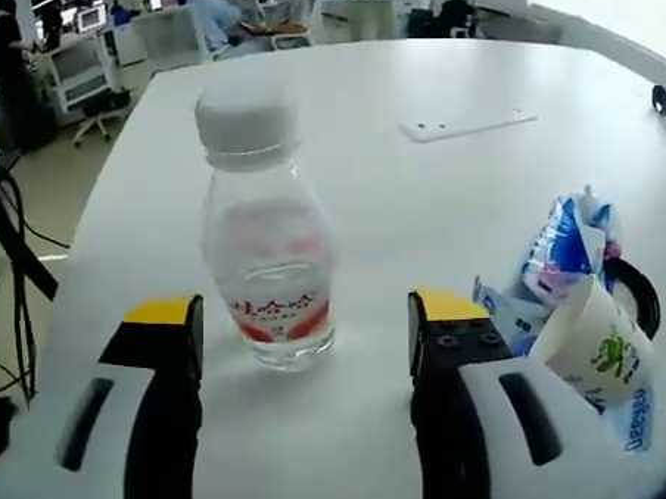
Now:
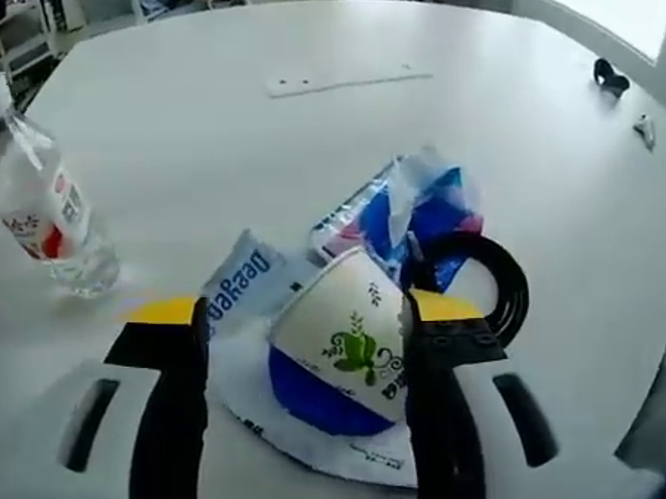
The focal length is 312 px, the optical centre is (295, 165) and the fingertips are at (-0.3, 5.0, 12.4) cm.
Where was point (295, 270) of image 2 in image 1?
[514, 308]
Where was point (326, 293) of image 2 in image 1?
[592, 318]
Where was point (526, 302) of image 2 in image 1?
[659, 311]
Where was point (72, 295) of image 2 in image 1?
[265, 367]
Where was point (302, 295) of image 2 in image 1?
[569, 325]
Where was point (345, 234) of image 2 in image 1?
[547, 272]
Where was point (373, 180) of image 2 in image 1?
[548, 222]
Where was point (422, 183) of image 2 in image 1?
[586, 220]
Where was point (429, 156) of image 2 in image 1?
[589, 196]
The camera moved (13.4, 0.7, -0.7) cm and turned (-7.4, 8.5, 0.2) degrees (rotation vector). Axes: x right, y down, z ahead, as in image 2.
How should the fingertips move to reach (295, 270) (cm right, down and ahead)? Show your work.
Match in image 1: (514, 308)
Lens distortion: too large to triangulate
Depth ≈ 21.4 cm
Right of the camera ≈ 0.0 cm
Down from the camera ≈ 7.4 cm
Offset = (right, down, depth) − fingertips = (0.0, 7.4, 21.4) − (-0.3, 5.0, 12.4) = (0.3, 2.4, 9.0) cm
Between the fingers? no
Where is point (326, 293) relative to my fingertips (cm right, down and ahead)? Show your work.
Match in image 1: (592, 318)
Lens distortion: too large to triangulate
Depth ≈ 13.6 cm
Right of the camera ≈ 1.5 cm
Down from the camera ≈ 5.9 cm
Offset = (right, down, depth) − fingertips = (1.5, 5.9, 13.6) − (-0.3, 5.0, 12.4) = (1.8, 0.9, 1.2) cm
Between the fingers? maybe
